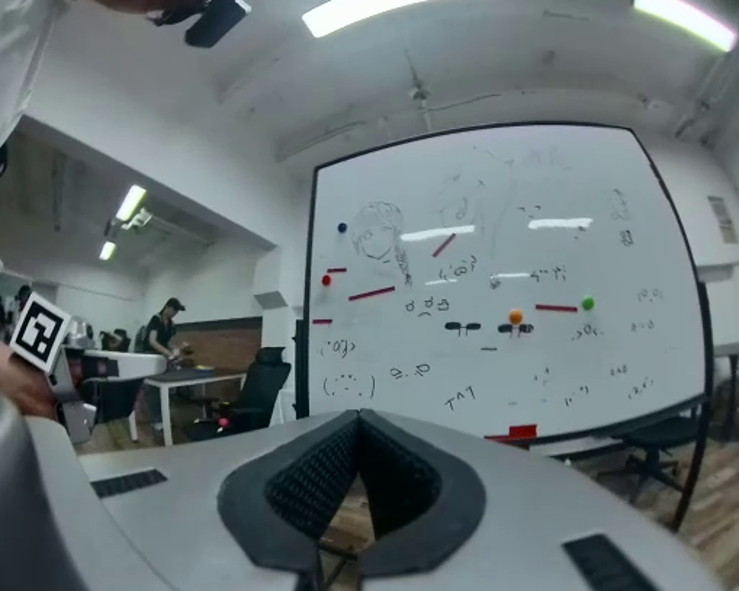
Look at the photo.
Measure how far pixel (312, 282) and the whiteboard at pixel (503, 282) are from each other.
Taking depth into account, pixel (312, 282) and the whiteboard at pixel (503, 282) are 517 millimetres apart.
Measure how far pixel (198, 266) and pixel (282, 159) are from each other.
Taking depth into account, pixel (198, 266) and pixel (282, 159) are 2537 millimetres apart.
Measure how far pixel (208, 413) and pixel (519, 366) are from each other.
Taking depth into account, pixel (208, 413) and pixel (519, 366) are 2474 millimetres apart.
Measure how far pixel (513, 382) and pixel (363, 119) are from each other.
Taking depth into account, pixel (513, 382) and pixel (363, 119) are 2861 millimetres apart.
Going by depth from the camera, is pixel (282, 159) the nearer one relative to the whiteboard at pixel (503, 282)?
no
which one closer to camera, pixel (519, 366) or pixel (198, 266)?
Out of pixel (519, 366) and pixel (198, 266), closest to the camera is pixel (519, 366).
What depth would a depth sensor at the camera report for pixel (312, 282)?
Pixel (312, 282) sits 653 millimetres from the camera.
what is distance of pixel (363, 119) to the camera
The depth of pixel (363, 119) is 2171 millimetres.
